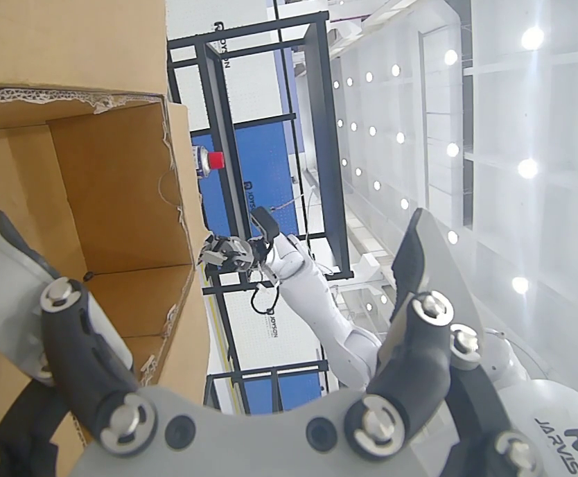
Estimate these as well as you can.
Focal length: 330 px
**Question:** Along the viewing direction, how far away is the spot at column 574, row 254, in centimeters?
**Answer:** 431.9cm

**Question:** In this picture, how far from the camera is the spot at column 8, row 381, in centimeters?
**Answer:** 12.7cm

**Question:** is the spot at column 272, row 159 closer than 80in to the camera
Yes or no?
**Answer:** no

